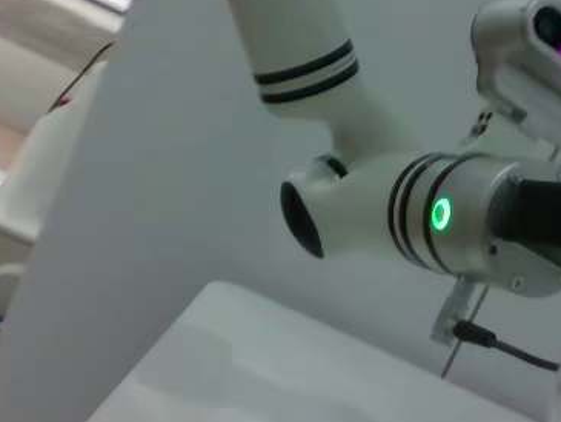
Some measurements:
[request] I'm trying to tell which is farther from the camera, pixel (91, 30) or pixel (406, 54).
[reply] pixel (91, 30)
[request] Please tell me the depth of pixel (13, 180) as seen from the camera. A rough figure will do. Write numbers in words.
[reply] one thousand nine hundred fifty-nine millimetres
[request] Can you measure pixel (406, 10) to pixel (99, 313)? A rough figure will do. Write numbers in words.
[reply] three hundred eighty-one millimetres
